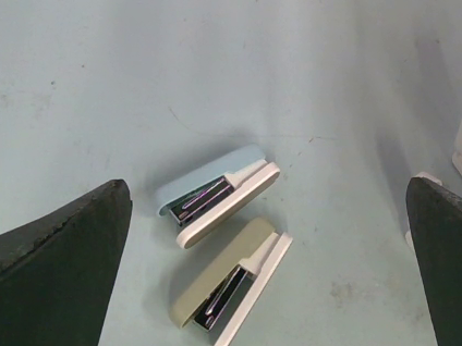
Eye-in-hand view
**how long the stapler at 244,266 is? A rough figure will do.**
~91 millimetres.

**Where along the depth axis is the stapler at 244,266, counting from the camera? A rough figure will do.**
~359 millimetres.

**How wide is the stapler at 244,266, so I know how far to open the claw? A rough figure will do.**
~43 millimetres.

